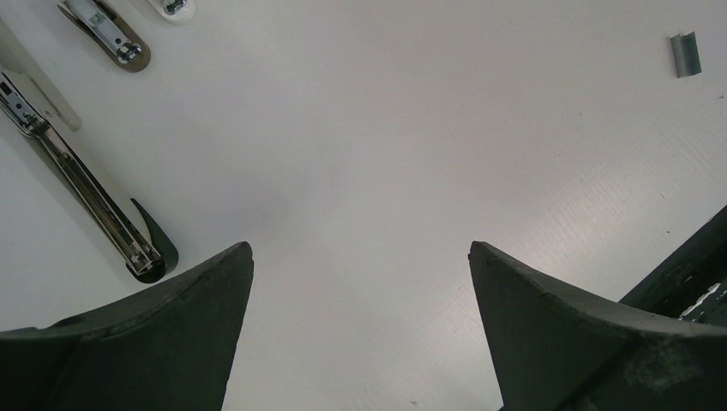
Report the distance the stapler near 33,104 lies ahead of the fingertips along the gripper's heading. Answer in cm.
Around 14.6 cm.
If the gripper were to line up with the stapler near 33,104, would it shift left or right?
Left.
